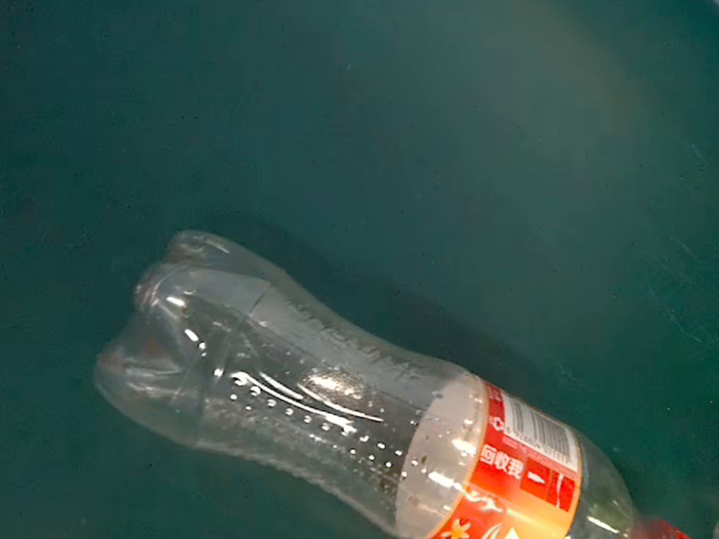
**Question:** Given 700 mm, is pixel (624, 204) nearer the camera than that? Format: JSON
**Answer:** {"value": true}

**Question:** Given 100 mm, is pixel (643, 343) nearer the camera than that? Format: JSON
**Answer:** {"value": false}

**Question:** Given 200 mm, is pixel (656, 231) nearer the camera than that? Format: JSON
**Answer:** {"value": false}

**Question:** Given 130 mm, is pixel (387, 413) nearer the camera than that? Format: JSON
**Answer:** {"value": false}

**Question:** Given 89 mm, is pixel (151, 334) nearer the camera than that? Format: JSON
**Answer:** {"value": false}

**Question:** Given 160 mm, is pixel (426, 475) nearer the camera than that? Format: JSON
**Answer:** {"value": false}

